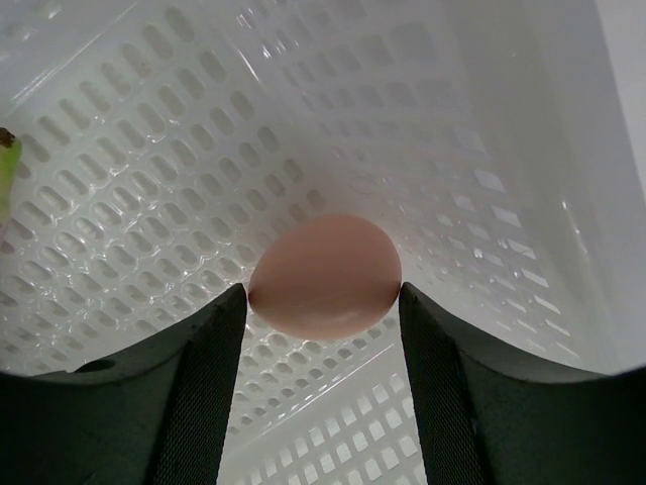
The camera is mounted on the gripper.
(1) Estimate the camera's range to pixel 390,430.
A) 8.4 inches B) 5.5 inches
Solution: A
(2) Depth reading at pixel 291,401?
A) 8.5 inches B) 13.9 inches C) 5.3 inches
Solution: A
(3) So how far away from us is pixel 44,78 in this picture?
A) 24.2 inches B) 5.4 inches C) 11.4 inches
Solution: B
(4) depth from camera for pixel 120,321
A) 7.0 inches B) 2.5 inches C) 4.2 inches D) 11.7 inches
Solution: A
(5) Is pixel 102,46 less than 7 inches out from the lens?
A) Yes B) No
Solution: A
